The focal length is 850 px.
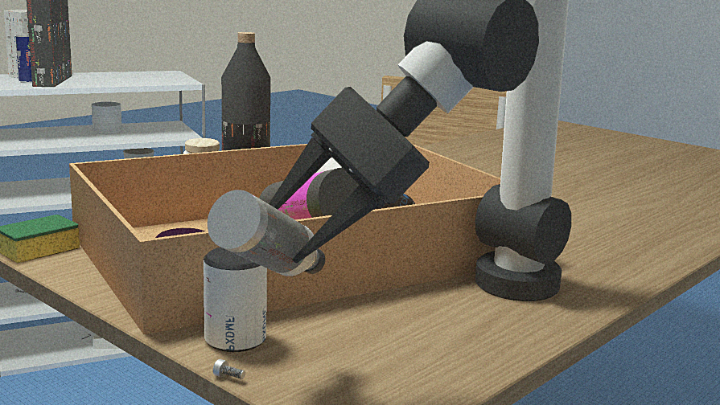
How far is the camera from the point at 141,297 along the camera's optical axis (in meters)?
1.021

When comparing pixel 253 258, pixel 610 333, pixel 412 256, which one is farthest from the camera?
pixel 412 256

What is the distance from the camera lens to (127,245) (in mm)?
1053

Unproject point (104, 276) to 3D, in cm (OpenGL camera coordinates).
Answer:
(-36.1, -10.5, -119.2)

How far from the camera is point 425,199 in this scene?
60.35 inches

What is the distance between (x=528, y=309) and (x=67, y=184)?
185.0 centimetres

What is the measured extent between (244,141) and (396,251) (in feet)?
1.461

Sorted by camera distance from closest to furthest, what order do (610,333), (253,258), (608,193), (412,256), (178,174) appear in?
(253,258), (610,333), (412,256), (178,174), (608,193)

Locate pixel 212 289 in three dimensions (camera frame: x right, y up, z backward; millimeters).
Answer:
(-170, -101, -977)

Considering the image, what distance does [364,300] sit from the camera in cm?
116.1

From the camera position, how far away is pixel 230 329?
38.74 inches

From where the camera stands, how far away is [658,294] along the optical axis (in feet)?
4.034

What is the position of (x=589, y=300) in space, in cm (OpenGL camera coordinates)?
(32.4, -13.8, -119.4)

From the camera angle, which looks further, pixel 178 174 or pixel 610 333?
pixel 178 174

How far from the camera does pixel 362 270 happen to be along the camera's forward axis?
1.169 meters

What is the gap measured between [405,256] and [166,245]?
0.352m

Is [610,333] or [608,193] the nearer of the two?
[610,333]

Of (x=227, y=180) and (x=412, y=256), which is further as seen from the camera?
(x=227, y=180)

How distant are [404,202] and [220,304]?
45.5 centimetres

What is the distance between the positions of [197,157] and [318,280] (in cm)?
40.3

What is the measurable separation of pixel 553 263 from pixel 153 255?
57.1 centimetres

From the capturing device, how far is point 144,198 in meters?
1.398

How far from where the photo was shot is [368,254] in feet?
3.830
